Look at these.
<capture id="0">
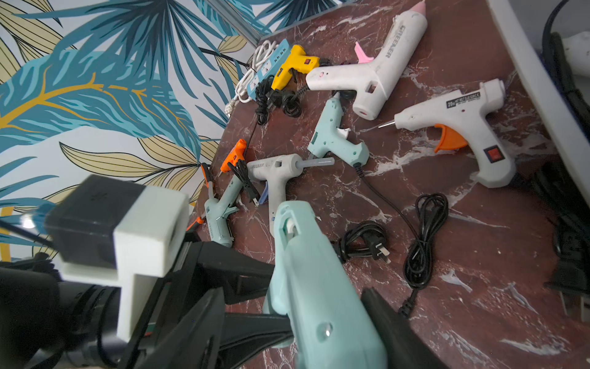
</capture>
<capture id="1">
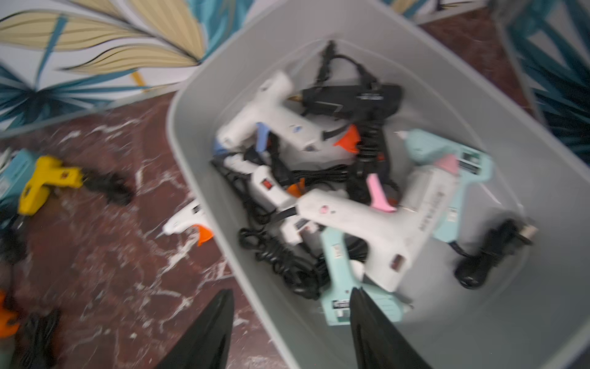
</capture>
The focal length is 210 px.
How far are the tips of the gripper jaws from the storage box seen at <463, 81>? About 287 millimetres
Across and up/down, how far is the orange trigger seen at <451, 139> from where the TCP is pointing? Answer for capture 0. Right: 182 millimetres, then up: 23 millimetres
